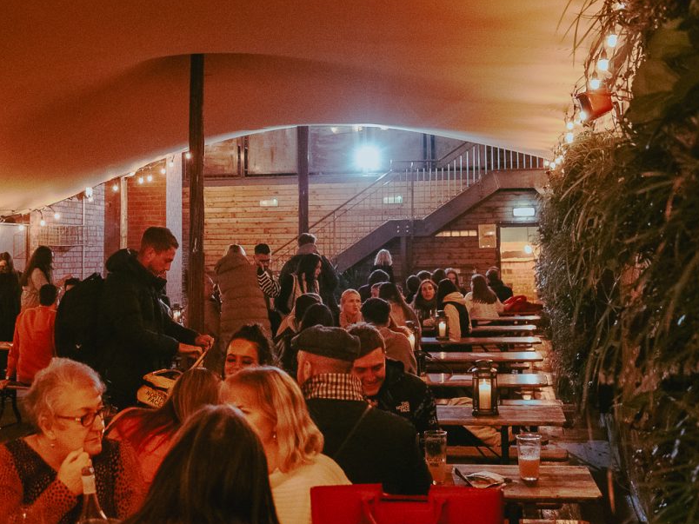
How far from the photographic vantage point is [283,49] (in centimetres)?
785

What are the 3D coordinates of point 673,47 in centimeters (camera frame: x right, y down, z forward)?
(58, -39, 188)

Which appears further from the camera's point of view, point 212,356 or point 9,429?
point 9,429

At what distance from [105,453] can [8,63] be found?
4976mm

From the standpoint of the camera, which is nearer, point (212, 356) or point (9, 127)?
point (212, 356)

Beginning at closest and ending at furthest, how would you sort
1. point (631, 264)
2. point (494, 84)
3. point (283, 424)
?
point (631, 264)
point (283, 424)
point (494, 84)

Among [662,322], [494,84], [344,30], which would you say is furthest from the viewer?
[494,84]

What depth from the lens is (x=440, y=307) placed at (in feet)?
47.1

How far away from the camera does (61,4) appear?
6301mm

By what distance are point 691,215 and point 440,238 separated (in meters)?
17.5

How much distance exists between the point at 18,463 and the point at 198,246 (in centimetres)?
532

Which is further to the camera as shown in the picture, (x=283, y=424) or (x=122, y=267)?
(x=122, y=267)

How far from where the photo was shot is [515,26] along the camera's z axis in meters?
6.80

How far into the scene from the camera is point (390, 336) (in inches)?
270

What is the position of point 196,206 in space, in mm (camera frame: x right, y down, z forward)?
(-1300, -470, 8426)

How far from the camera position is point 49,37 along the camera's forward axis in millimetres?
6940

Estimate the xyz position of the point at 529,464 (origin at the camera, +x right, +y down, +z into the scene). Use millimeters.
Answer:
(701, 798, 4163)

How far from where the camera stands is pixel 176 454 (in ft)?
6.82

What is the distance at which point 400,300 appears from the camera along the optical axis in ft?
31.5

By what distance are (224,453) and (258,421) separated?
47.4 inches

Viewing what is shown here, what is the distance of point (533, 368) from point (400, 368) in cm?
540

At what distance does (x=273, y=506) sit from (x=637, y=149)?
40.4 inches

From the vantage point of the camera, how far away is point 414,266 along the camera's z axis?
63.4 feet
